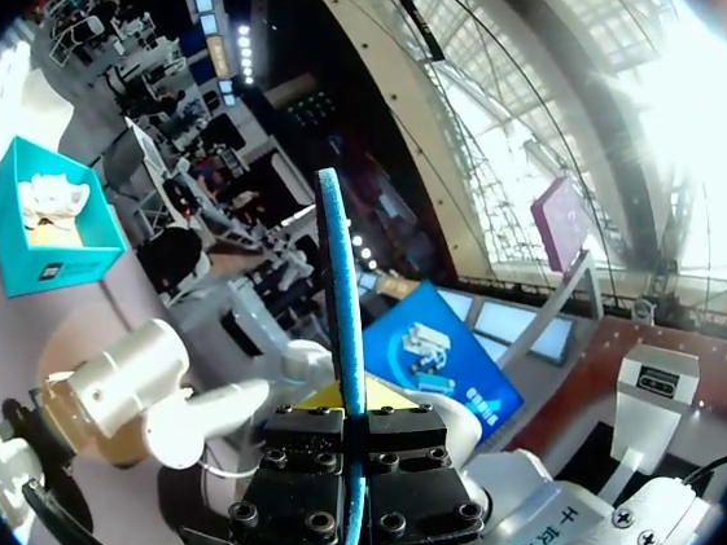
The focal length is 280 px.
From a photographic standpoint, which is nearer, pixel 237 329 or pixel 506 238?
pixel 237 329

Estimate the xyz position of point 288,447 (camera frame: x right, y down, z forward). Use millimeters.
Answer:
(-24, 56, 72)

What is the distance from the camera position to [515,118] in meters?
3.43

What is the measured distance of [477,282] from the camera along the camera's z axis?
5.58 metres

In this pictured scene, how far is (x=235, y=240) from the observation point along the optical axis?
378.1 cm

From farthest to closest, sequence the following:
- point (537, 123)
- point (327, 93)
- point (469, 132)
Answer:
point (327, 93) → point (469, 132) → point (537, 123)

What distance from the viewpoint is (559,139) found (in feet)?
9.59

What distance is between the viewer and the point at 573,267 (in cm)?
189.0

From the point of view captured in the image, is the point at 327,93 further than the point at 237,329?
Yes

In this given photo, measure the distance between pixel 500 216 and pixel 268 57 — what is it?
5757 mm

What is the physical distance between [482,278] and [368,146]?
12.058 ft

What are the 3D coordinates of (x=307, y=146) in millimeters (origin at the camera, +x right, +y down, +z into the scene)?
(-1073, -2447, 4869)

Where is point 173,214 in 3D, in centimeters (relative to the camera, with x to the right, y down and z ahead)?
(-134.1, -41.5, 156.8)

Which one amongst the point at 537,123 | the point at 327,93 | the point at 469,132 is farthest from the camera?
the point at 327,93

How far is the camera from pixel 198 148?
416.8 centimetres

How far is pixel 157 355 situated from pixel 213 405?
14.8 centimetres

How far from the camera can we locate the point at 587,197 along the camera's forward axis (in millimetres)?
2901

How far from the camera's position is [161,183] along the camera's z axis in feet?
5.33

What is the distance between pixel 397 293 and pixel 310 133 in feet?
11.83

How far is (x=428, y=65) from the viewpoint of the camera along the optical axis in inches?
153.13

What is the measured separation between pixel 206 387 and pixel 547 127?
15.540 feet

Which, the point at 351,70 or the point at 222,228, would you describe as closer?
the point at 222,228

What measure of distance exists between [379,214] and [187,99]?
4669 mm
